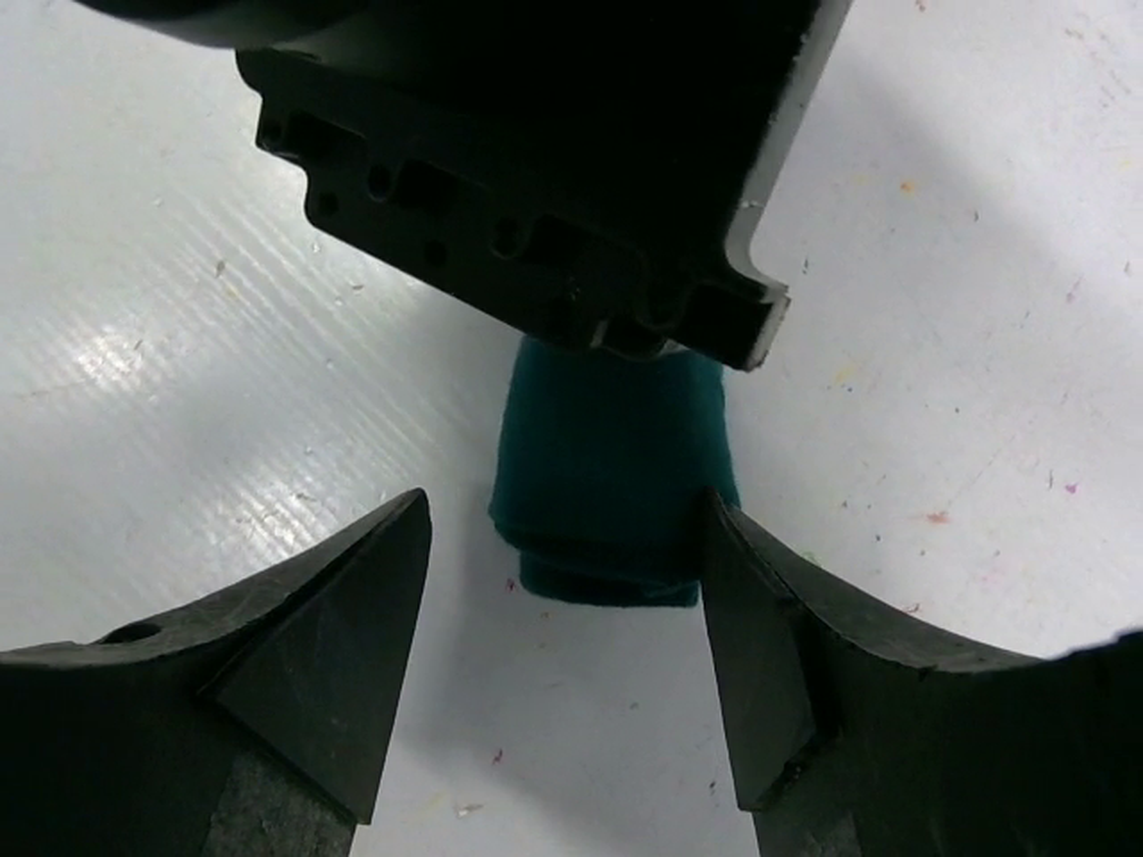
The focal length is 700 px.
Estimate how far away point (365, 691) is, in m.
0.11
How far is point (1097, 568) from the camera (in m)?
0.20
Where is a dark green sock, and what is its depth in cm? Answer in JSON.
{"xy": [613, 445], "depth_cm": 14.9}
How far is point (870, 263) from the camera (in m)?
0.19
